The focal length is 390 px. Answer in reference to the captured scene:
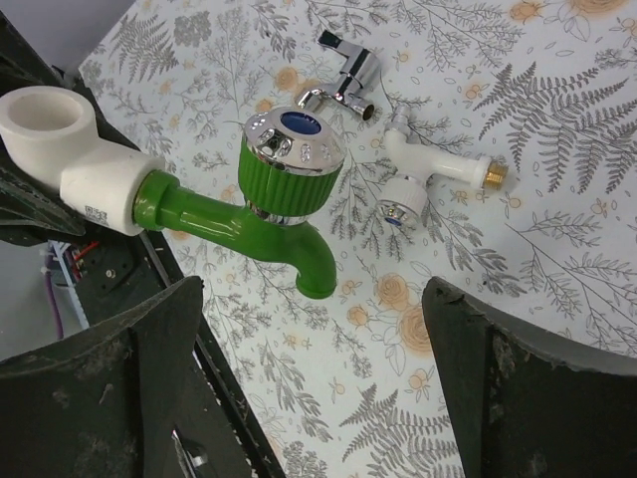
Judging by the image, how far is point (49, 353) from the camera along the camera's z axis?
81 mm

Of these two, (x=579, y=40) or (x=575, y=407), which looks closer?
(x=575, y=407)

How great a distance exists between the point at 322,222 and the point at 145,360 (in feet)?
0.944

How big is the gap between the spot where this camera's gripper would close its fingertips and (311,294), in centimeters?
3.8

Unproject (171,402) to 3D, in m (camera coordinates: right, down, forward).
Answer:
(-0.044, 0.050, 0.119)

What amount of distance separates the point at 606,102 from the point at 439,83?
13.2 centimetres

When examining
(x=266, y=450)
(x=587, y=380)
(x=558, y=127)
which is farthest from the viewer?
(x=266, y=450)

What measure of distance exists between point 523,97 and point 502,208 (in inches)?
3.85

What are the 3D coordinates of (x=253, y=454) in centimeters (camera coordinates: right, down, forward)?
(-6.0, 20.2, 36.6)

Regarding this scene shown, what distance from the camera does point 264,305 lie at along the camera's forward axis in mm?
389

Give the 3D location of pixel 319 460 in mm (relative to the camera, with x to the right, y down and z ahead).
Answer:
(3, 192, 339)

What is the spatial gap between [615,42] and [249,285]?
0.378 metres

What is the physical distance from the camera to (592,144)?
299mm

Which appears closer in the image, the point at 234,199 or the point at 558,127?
the point at 558,127

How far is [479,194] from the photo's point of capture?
326 millimetres

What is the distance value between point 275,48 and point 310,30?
1.77 inches

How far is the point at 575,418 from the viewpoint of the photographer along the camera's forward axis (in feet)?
0.208

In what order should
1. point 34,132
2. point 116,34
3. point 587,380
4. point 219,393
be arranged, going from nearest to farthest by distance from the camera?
1. point 587,380
2. point 34,132
3. point 219,393
4. point 116,34

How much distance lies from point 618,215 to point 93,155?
33.8 centimetres

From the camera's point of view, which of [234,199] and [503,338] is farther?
[234,199]

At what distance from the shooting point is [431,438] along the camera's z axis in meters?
0.306

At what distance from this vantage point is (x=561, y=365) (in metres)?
0.068

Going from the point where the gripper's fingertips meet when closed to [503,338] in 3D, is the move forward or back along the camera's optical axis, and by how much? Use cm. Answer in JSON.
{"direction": "back", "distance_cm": 6.2}

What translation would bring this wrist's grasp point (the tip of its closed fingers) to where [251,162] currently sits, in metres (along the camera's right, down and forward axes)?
(-0.021, -0.045, -0.013)

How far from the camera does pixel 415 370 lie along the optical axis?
321mm

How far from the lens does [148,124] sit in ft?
1.663

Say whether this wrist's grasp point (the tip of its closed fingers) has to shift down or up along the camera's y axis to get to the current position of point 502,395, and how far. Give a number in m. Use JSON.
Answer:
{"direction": "down", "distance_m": 0.018}
